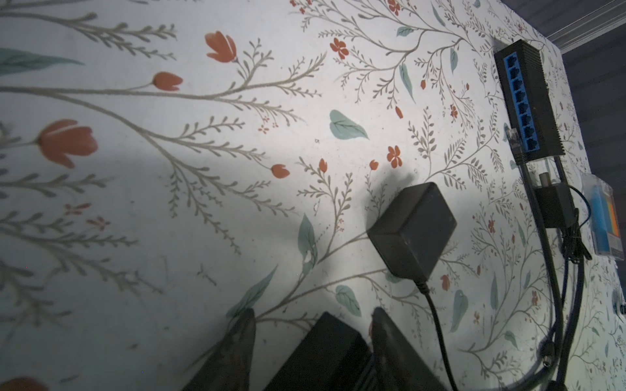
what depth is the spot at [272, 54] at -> 125 millimetres
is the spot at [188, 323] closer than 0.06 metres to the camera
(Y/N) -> N
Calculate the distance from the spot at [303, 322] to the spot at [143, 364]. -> 65 millimetres
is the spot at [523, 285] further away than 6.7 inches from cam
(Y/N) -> Y
